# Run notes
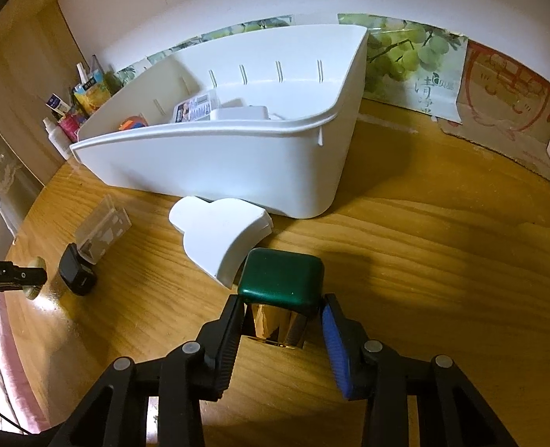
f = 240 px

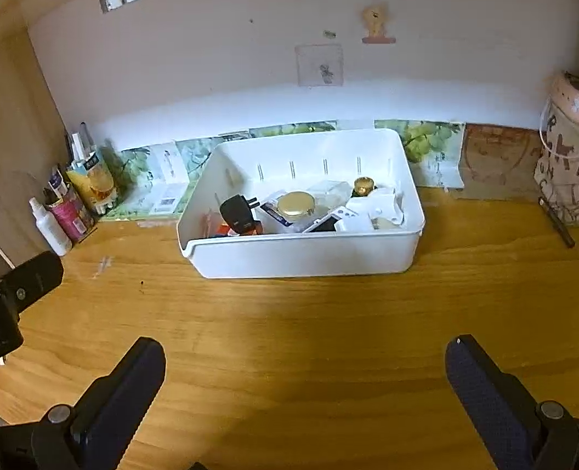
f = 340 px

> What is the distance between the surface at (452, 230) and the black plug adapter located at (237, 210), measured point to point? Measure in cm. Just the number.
31.9
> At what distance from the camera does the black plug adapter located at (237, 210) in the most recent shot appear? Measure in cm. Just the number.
45.4
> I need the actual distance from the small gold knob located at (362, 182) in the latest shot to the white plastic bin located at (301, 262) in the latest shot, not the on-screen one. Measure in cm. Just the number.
17.2
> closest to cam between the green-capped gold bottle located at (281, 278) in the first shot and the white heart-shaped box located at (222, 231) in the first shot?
green-capped gold bottle
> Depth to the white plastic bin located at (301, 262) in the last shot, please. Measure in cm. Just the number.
42.6
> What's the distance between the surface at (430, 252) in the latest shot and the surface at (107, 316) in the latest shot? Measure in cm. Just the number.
49.3
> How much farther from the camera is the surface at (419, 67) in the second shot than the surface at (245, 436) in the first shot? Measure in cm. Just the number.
35.2
